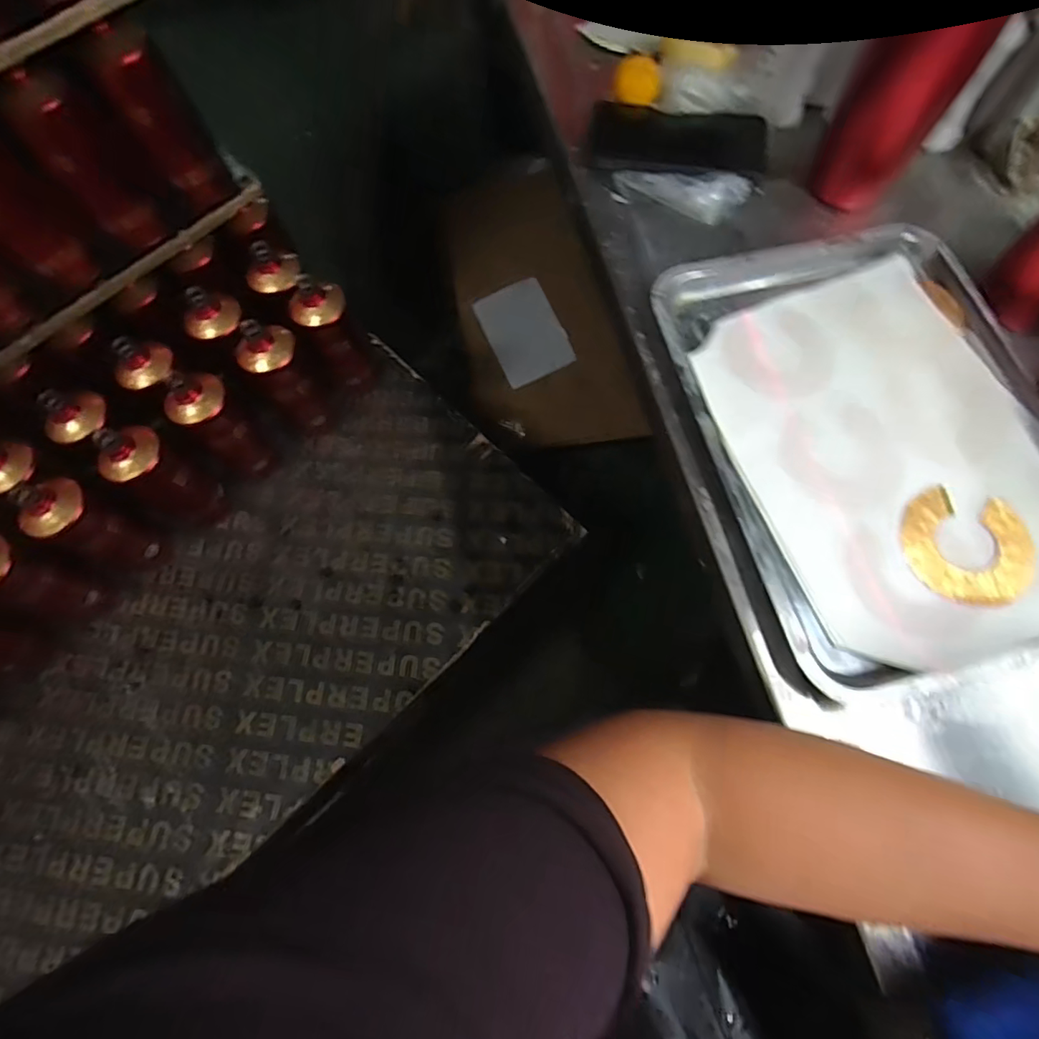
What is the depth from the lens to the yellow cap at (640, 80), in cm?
51.3
